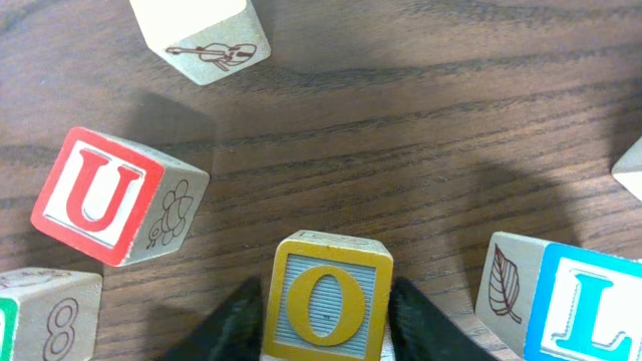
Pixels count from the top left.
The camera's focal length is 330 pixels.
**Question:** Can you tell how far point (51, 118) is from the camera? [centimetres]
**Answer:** 12.3

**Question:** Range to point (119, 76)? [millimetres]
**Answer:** 122

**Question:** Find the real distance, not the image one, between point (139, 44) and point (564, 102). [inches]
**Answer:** 6.1

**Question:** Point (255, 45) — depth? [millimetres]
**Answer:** 107

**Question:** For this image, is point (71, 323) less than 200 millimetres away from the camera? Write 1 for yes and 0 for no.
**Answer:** 1

